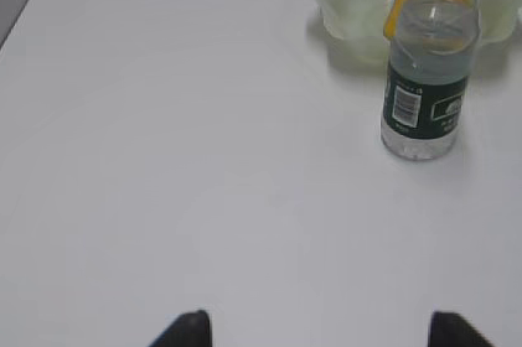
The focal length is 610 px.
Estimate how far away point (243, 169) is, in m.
0.471
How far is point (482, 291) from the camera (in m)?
0.396
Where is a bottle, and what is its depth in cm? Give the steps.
Pixel: (437, 27)
Edge pixels: (394, 37), (475, 42)
Apparent size = √((475 − 394)² + (42 − 37)²) = 81 px
Actual size ≈ 5.4 cm
Distance = focal length × actual size / apparent size = 610 × 5.4 / 81 = 40.7 cm
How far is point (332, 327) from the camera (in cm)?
38.1
